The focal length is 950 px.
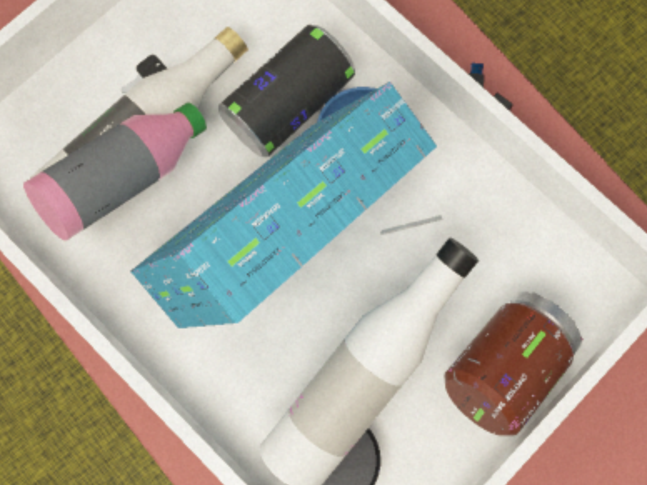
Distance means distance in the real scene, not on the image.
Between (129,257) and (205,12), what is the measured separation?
25.9 centimetres

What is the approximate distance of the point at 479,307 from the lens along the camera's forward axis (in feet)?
2.87

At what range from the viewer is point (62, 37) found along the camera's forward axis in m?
0.95

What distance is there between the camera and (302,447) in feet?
2.48

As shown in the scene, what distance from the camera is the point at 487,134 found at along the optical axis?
0.89 m

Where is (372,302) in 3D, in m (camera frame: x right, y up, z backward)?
(0.046, -0.056, -0.883)

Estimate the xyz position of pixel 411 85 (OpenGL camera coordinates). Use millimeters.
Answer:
(87, 155, -933)

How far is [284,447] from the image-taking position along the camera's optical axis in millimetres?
761

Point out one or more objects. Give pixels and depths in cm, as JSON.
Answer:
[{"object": "can", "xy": [287, 90], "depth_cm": 87.0}, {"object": "jar", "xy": [512, 364], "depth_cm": 76.7}, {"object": "bottle", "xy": [110, 169], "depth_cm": 80.7}]

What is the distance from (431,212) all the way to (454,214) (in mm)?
22

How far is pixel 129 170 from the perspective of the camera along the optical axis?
0.81 m

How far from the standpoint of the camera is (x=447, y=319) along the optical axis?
0.88 m

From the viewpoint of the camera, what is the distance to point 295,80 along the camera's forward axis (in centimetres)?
87.1
